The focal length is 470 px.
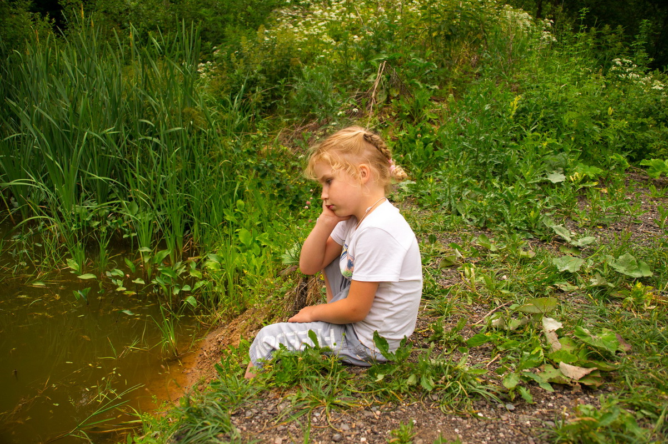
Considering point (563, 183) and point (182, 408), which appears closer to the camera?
point (182, 408)

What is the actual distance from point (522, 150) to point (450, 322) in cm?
203

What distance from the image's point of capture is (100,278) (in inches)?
133

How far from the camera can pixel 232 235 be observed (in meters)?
3.65

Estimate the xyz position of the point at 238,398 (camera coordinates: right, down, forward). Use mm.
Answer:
(-360, 666, 1786)

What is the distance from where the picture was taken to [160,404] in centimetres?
252

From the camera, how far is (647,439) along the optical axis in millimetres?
1388

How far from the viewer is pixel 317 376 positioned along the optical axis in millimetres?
1851

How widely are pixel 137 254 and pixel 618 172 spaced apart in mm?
3831

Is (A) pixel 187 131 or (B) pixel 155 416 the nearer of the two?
(B) pixel 155 416

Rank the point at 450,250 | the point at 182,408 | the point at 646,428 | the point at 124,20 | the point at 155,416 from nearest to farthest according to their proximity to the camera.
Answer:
the point at 646,428
the point at 182,408
the point at 155,416
the point at 450,250
the point at 124,20

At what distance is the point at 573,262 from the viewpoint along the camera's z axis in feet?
8.32

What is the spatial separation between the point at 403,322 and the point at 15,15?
221 inches

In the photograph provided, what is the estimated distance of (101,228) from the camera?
3.50 m

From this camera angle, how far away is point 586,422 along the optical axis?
143cm

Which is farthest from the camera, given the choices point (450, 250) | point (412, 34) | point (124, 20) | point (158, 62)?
point (124, 20)

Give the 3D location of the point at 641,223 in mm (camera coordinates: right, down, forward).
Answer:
(2002, 13, 3080)

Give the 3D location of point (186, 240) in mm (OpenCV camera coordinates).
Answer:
(-1207, 152, 3871)

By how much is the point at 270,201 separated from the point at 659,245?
2670mm

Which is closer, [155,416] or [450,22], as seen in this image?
[155,416]

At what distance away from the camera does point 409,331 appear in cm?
194

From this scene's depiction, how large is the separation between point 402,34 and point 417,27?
0.28 metres

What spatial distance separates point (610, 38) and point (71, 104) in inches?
207
